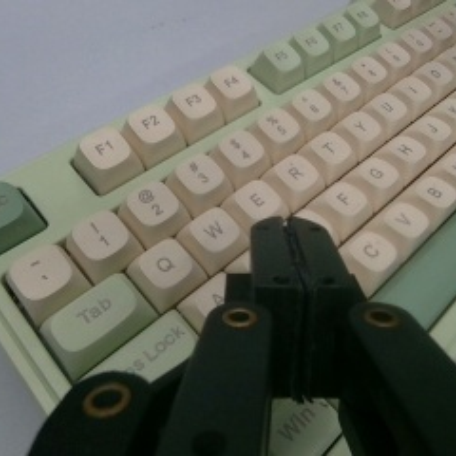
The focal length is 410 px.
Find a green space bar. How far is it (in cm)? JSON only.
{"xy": [432, 276], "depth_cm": 13.0}
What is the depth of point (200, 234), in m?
0.13
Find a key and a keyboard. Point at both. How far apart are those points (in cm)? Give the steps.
Key: pixel (46, 282), depth ≈ 11.3 cm
Keyboard: pixel (365, 130), depth ≈ 16.2 cm
Offset across the image ≈ 11.6 cm
Depth offset = 16.2 − 11.3 = 4.9 cm
Total distance = √(offset across the image² + depth offset²) = √(11.6² + 4.9²) = 12.6 cm
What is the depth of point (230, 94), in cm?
16.0
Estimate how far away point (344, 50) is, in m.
0.19
